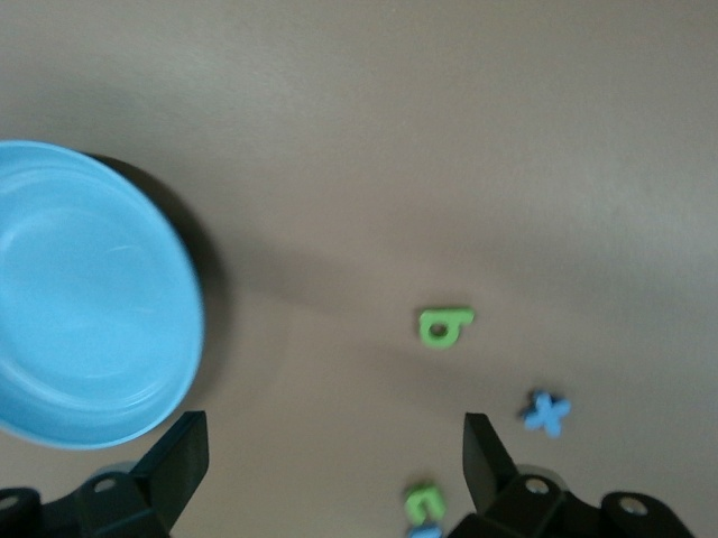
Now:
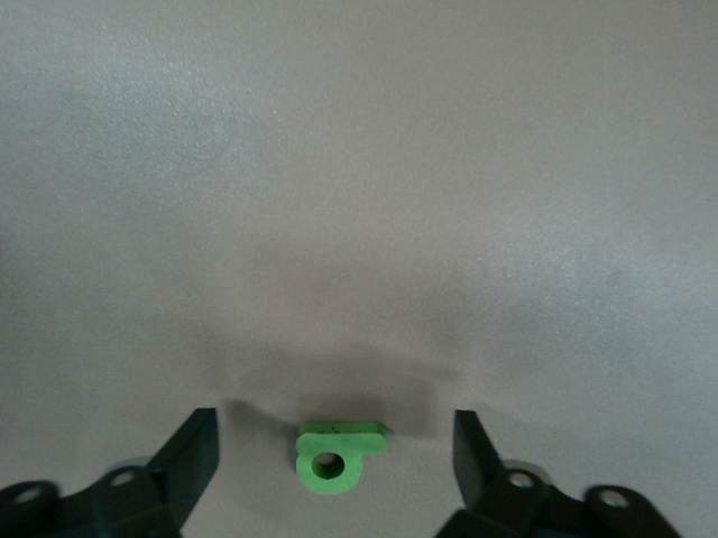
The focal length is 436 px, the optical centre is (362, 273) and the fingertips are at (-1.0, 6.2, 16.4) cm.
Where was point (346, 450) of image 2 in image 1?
[449, 322]
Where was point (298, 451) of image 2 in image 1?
[421, 322]
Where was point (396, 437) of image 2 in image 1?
[480, 315]
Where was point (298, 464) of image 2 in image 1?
[421, 330]
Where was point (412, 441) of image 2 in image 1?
[490, 317]
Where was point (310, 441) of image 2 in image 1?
[427, 317]
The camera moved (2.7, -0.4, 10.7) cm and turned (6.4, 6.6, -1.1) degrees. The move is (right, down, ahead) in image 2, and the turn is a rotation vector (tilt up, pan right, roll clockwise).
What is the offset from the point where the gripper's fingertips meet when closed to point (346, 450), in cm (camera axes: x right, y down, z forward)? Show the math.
Match in image 1: (449, 322)
Lens distortion: small
Without the rotation = (449, 322) rotated by (-6.4, -6.6, 1.1) degrees = (397, 372)
Shift in y = 372 − 450 = -78 px
Pixels from centre = 372 − 273 = 99 px
Depth = (focal length × move down − pixels from centre × move ahead) ÷ shift = (436 × (-0.4) − 99 × 10.7) ÷ (-78) = (-174.4 − 1059.3) ÷ (-78) = -1233.7 ÷ (-78) = 15.8 cm
Right of the camera = (x − centre x) × depth ÷ focal length = (346 − 362) × 15.8 ÷ 436 = -0.6 cm
Down from the camera = (y − centre y) × depth ÷ focal length = (450 − 273) × 15.8 ÷ 436 = 6.4 cm
Offset = (right, down, depth) − fingertips = (-0.6, 6.4, 15.8) − (-1.0, 6.2, 16.4) = (0.4, 0.2, -0.6) cm
Would closing now pinch that exact spot? yes
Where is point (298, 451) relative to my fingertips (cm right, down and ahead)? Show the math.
Match in image 1: (421, 322)
Lens distortion: small
Without the rotation = (421, 322) rotated by (-6.4, -6.6, 1.1) degrees = (370, 372)
Shift in y = 372 − 451 = -79 px
Pixels from centre = 372 − 273 = 99 px
Depth = (focal length × move down − pixels from centre × move ahead) ÷ shift = (436 × (-0.4) − 99 × 10.7) ÷ (-79) = (-174.4 − 1059.3) ÷ (-79) = -1233.7 ÷ (-79) = 15.6 cm
Right of the camera = (x − centre x) × depth ÷ focal length = (298 − 362) × 15.6 ÷ 436 = -2.3 cm
Down from the camera = (y − centre y) × depth ÷ focal length = (451 − 273) × 15.6 ÷ 436 = 6.4 cm
Offset = (right, down, depth) − fingertips = (-2.3, 6.4, 15.6) − (-1.0, 6.2, 16.4) = (-1.3, 0.2, -0.8) cm
Would closing now pinch that exact spot? yes
